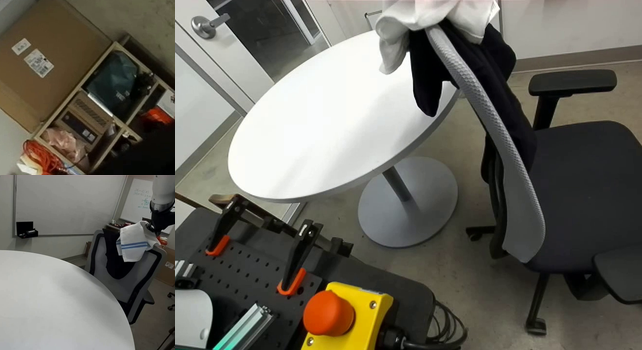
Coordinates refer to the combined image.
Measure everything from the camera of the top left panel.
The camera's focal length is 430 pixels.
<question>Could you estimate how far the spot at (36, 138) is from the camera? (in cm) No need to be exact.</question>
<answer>215 centimetres</answer>
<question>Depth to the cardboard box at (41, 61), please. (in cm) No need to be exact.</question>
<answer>234 centimetres</answer>
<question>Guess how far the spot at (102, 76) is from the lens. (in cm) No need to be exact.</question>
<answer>237 centimetres</answer>
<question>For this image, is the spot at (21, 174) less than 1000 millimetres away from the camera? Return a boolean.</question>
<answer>False</answer>
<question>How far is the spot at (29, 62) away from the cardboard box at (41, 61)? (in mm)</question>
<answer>60 millimetres</answer>
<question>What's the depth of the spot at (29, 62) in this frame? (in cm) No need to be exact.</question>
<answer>232 centimetres</answer>
